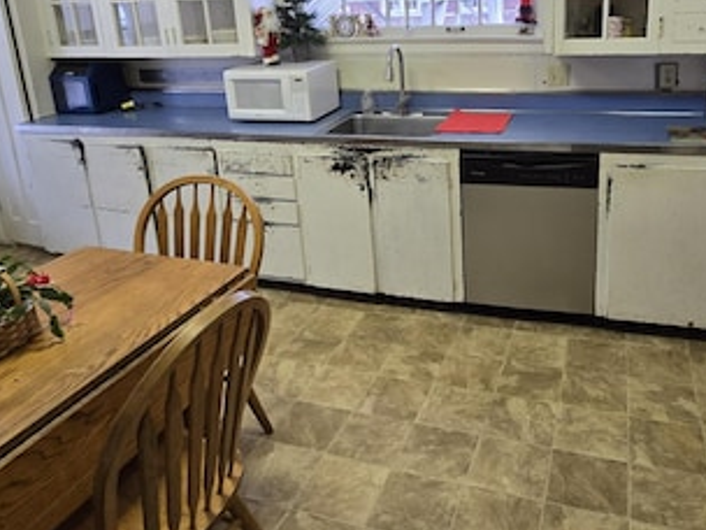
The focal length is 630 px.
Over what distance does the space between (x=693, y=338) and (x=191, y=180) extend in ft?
7.09

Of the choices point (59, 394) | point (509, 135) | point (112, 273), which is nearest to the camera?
point (59, 394)

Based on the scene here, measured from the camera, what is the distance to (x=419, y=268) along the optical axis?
296 centimetres

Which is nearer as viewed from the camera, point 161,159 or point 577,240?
point 577,240

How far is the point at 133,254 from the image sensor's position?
2.10 m

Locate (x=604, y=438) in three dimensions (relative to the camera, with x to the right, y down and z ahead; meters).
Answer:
(0.87, 0.57, 2.20)

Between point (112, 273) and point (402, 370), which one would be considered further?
point (402, 370)

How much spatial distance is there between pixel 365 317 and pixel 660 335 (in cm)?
132

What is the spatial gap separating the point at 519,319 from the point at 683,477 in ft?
3.42

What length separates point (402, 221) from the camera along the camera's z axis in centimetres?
288

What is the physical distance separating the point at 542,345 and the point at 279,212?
4.52 ft

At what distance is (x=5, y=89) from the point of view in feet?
12.3

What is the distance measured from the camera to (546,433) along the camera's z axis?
225 cm

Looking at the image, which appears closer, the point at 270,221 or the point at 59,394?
the point at 59,394

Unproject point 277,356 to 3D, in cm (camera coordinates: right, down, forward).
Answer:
(-31, 37, 285)

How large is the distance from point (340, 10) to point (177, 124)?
1.08 metres

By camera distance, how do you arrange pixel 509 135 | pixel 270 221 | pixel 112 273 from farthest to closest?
pixel 270 221 > pixel 509 135 > pixel 112 273

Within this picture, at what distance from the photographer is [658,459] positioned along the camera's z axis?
2.09m

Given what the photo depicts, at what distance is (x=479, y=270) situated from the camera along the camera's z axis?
9.35 ft

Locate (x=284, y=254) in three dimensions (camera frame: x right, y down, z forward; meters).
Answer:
(-0.33, -0.08, 3.23)

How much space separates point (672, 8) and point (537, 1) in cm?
69

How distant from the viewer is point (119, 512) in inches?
61.9

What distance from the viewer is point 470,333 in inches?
113
